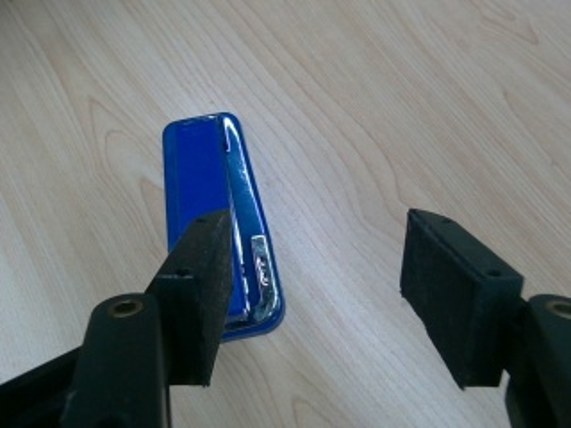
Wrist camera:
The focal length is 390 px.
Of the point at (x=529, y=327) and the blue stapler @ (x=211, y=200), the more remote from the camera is the blue stapler @ (x=211, y=200).
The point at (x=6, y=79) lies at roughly 26.4cm from the camera.
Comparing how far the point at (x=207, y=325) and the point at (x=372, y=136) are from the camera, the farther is the point at (x=372, y=136).
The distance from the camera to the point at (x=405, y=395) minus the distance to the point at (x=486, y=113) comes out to -5.7cm.
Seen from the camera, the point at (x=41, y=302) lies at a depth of 21.4cm.
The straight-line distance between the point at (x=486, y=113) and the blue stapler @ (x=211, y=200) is 18.7cm.
